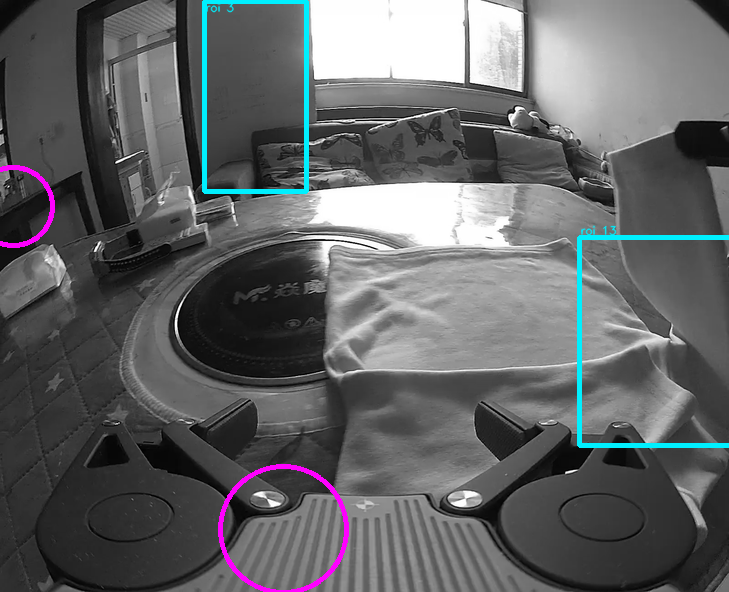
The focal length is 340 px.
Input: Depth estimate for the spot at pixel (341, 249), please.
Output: 34.4cm
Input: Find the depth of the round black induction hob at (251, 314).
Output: 28.0cm
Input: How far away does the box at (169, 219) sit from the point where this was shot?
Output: 40.2cm
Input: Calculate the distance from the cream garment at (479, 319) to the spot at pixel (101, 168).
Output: 259.7cm
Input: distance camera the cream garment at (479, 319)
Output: 25.2cm
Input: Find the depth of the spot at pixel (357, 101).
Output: 228.0cm
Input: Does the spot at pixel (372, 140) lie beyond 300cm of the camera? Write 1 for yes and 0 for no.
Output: 0
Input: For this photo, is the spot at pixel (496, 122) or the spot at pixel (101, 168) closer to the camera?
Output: The spot at pixel (101, 168)
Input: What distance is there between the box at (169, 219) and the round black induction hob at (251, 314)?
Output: 25.4cm
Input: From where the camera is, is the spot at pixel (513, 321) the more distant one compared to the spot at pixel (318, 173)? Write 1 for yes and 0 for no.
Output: 0
